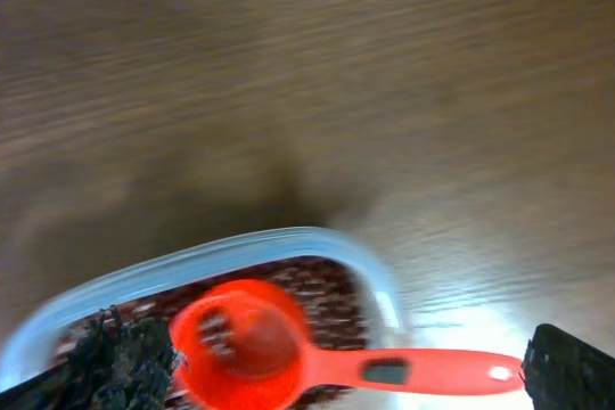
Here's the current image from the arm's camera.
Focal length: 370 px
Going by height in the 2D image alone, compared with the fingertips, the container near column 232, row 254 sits higher.
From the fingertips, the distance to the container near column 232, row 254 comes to 7 centimeters.
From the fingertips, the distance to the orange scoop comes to 9 centimeters.
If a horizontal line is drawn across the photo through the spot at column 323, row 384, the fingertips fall above it.
